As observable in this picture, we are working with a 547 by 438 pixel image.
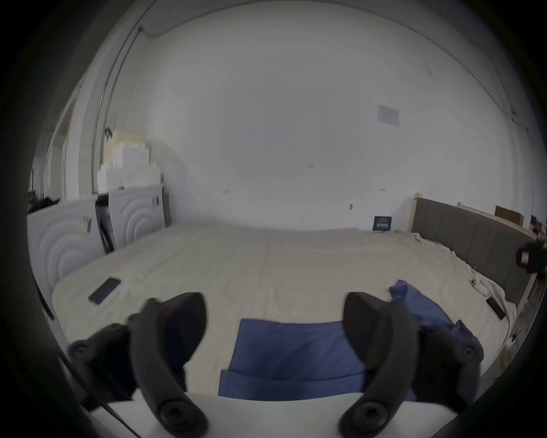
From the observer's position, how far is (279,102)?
1025 millimetres

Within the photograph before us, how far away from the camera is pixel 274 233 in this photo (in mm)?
1061

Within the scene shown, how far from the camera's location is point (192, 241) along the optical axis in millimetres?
853

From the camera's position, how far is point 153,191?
1078 mm

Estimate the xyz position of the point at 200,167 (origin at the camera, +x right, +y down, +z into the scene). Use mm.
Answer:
(-615, -437, 1224)

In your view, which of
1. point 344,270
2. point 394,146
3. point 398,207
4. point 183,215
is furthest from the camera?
point 183,215

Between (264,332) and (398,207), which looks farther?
(398,207)

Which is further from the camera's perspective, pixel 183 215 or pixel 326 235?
pixel 183 215

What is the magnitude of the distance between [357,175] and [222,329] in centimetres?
124.1

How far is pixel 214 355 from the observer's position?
0.852 ft

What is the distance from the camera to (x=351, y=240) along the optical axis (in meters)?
0.933

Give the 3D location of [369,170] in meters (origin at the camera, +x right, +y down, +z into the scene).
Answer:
(0.739, -0.383, 1.072)

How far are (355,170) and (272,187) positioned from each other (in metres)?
0.648

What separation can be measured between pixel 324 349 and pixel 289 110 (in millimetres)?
1351

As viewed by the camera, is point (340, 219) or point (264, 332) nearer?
point (264, 332)

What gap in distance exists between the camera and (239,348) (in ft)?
0.942

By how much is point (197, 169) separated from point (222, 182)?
10.46 inches

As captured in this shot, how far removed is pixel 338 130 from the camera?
103.1 cm

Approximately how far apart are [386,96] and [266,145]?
3.747ft

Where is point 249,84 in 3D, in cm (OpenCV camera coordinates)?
(-19.5, -109.3, 100.3)

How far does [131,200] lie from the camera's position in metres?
0.846

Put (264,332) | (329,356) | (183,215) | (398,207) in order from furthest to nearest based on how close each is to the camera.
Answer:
(183,215), (398,207), (264,332), (329,356)

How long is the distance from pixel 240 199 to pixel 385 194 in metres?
1.181
